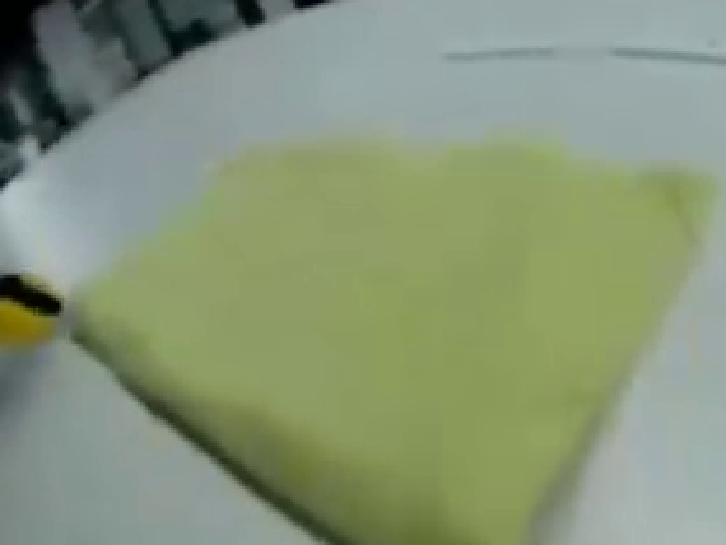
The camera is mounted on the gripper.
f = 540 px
| the spot at pixel (x=363, y=67)/the spot at pixel (x=658, y=454) closer to camera | The spot at pixel (x=658, y=454). |
| depth reading for the spot at pixel (x=136, y=34) | 538 centimeters. |
| the spot at pixel (x=378, y=113) depth beyond the spot at pixel (x=411, y=464) | 27 centimeters. |
| the spot at pixel (x=406, y=210) depth from viewpoint | 28 centimeters. |
| sensor-to-spot at pixel (x=638, y=49) distance | 37 centimeters. |
